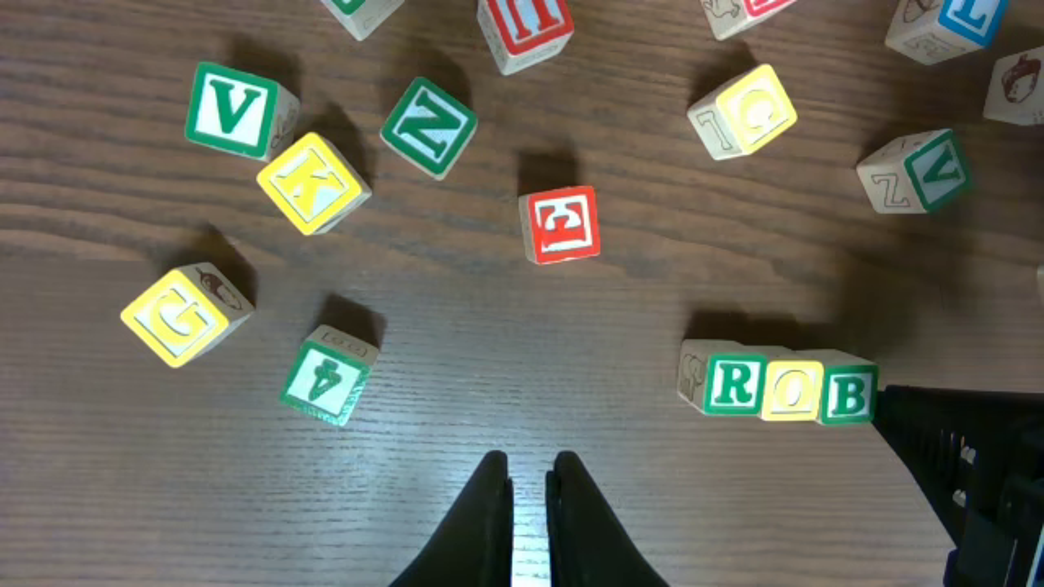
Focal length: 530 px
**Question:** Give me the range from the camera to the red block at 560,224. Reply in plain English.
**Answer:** The z-distance from the camera to the red block at 560,224 is 227 mm.

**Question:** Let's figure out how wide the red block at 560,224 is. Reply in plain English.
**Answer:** The true width of the red block at 560,224 is 31 mm.

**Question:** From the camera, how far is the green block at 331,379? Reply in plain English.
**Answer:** The green block at 331,379 lies at roughly 222 mm from the camera.

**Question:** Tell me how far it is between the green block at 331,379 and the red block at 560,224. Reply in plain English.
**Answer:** The real-world distance between the green block at 331,379 and the red block at 560,224 is approximately 116 mm.

